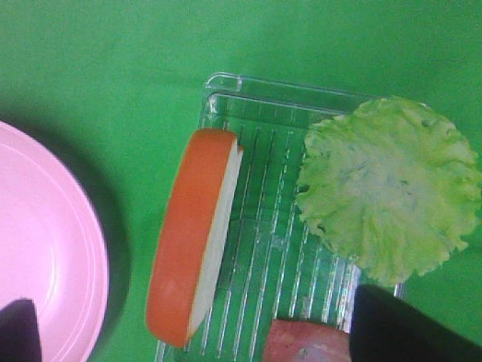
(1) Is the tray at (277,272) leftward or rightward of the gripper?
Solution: right
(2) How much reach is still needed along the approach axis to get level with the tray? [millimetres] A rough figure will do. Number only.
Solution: 177
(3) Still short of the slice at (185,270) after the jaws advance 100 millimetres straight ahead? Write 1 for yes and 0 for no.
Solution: 0
